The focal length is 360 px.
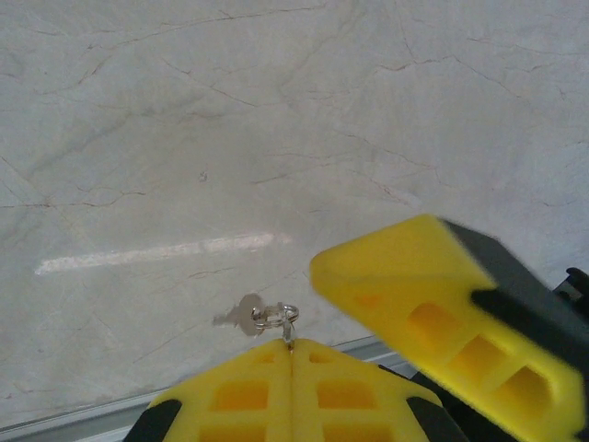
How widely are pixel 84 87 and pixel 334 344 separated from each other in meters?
0.275

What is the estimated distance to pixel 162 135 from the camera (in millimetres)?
212

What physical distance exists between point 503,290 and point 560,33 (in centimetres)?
34.2

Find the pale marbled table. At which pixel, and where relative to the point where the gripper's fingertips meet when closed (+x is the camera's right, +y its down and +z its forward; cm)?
(276, 110), offset (-0.9, -10.7, 14.0)

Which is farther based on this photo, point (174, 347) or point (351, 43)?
point (174, 347)

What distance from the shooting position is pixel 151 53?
7.69 inches

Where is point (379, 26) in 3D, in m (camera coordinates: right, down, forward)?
(0.060, -0.131, 0.239)

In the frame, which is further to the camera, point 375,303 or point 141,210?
point 141,210

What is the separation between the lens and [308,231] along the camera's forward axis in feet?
0.902

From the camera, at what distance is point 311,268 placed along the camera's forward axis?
0.290 ft

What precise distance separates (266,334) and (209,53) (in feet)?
0.687

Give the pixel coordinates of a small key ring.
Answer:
(277, 316)

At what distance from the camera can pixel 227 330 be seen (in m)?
0.279

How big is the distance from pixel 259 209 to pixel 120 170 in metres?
0.092

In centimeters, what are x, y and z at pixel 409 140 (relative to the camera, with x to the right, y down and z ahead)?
(9.3, -6.4, 28.1)

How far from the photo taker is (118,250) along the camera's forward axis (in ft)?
0.740

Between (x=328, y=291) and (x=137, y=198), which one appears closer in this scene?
(x=328, y=291)

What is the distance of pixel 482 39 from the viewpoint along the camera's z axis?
27.4cm

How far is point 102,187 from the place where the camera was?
0.210 metres
